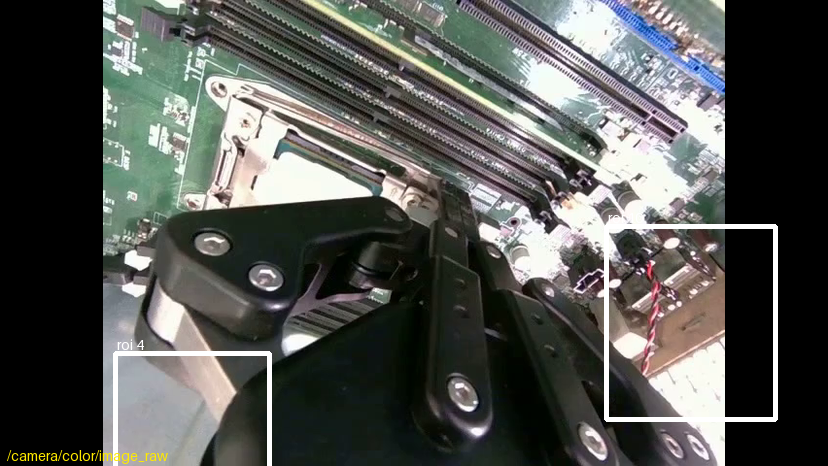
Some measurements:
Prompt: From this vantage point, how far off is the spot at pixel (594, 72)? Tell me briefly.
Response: 118 millimetres, roughly.

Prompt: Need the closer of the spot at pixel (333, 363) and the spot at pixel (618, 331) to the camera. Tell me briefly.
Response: The spot at pixel (333, 363) is nearer.

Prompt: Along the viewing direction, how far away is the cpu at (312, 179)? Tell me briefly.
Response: Maybe 148 millimetres.

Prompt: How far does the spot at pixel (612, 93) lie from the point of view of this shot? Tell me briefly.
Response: 125 millimetres or so.

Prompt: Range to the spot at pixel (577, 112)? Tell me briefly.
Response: Somewhere near 136 millimetres.

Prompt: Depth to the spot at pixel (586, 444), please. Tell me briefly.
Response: Approximately 63 millimetres.

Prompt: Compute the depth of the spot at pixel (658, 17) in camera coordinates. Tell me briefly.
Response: Maybe 82 millimetres.

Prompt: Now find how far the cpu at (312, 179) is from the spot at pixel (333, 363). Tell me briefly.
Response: I get 96 millimetres.

